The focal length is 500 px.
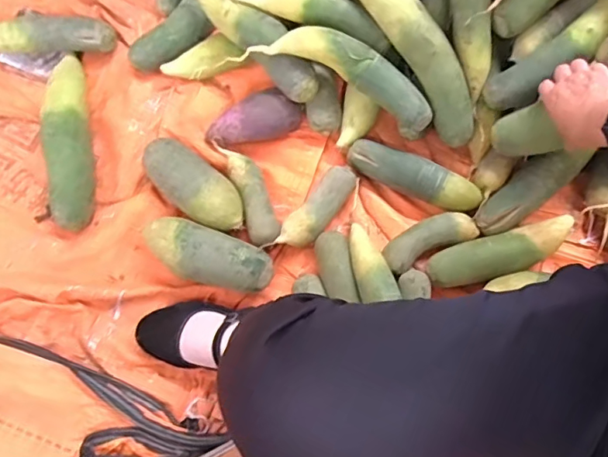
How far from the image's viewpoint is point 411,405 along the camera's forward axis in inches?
10.73

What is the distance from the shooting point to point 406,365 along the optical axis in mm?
283

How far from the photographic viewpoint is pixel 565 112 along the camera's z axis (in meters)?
0.554

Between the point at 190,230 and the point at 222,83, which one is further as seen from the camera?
the point at 222,83

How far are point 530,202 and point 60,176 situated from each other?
0.665 meters

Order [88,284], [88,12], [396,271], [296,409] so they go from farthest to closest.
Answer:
1. [88,12]
2. [88,284]
3. [396,271]
4. [296,409]

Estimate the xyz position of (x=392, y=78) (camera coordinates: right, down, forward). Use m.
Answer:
(0.124, -0.204, 0.685)

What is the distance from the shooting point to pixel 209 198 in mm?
698

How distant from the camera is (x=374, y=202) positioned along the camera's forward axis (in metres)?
0.749

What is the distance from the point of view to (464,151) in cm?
74.9

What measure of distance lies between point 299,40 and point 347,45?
0.209 ft

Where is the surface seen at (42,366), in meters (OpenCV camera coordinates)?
(-0.350, 0.189, 0.715)

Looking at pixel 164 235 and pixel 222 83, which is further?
pixel 222 83

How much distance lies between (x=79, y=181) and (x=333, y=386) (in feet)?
2.047

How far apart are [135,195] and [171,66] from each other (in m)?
0.206

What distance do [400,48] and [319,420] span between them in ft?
1.840

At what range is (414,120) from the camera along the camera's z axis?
685 mm

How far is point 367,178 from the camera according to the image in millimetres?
749

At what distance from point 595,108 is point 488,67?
19.4cm

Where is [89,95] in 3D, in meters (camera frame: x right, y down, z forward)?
(-0.333, -0.207, 0.852)

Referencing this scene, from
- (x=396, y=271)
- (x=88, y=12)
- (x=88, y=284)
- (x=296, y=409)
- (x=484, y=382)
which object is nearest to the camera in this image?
(x=296, y=409)

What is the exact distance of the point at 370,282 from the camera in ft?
2.115

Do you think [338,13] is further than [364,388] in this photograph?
Yes
